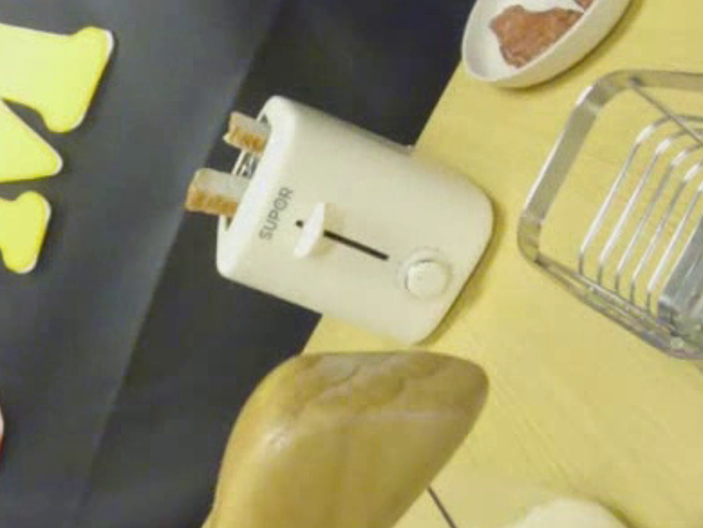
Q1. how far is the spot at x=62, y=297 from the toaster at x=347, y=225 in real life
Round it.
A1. 0.51 metres

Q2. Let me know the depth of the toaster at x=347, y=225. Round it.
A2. 0.36 metres.

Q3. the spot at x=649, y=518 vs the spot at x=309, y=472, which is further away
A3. Looks like the spot at x=649, y=518.

